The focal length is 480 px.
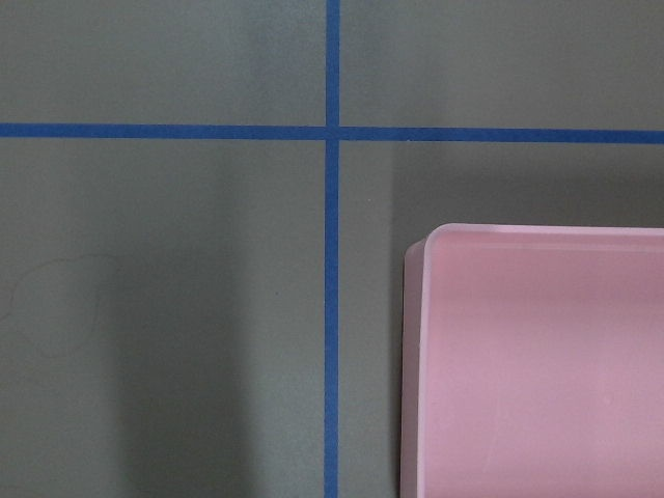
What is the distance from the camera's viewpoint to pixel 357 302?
0.355 m

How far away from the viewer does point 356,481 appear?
0.356 metres

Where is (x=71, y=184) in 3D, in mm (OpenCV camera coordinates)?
(-189, -46, 346)

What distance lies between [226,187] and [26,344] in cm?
18.4

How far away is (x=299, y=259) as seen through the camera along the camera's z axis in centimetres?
35.3

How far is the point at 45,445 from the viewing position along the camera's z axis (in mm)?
346

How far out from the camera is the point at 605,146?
363 millimetres

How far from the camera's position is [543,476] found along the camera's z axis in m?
0.360

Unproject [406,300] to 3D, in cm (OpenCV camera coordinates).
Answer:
(5.1, 3.7, 33.7)

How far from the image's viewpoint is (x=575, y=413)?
0.361 meters

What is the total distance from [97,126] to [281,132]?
0.133m

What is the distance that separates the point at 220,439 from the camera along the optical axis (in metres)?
0.352

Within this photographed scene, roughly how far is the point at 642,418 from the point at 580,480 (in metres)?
0.067

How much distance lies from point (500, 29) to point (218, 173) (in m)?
0.236

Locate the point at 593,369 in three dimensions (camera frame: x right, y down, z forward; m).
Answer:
(0.197, 0.092, 0.361)

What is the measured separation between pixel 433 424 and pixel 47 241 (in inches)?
12.26

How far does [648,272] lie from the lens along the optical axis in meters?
0.362

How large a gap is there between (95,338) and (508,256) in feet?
1.013
